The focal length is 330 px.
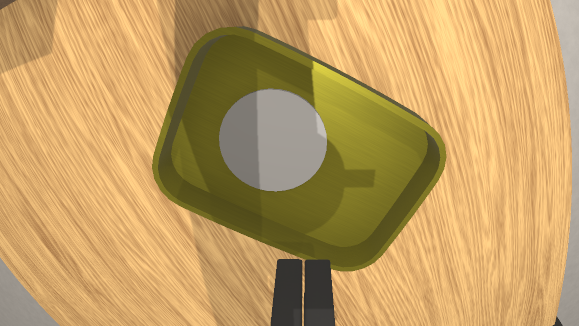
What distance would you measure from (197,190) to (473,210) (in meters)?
0.268

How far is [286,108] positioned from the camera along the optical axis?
25.3 cm

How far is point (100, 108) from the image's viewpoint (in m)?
0.266

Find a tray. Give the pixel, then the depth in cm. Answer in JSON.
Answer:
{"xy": [351, 174], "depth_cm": 27.7}

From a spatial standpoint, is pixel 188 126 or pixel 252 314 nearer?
pixel 188 126

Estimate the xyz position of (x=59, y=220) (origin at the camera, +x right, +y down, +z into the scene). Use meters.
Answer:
(-0.279, 0.069, 0.325)

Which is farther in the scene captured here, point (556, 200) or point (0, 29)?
point (556, 200)

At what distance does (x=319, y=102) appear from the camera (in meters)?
0.253

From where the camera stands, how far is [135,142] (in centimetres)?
27.8

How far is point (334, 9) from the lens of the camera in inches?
8.88

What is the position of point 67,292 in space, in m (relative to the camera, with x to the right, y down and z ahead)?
(-0.331, 0.190, 0.383)

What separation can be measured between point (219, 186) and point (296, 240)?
8.5 cm

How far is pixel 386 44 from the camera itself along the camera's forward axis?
0.768 feet

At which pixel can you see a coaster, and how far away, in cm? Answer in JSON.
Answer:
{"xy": [273, 140], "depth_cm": 26.4}

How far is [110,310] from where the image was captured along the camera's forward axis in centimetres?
38.7

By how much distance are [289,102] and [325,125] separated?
35 mm

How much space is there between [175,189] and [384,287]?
0.243 metres

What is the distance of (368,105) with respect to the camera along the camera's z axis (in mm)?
252
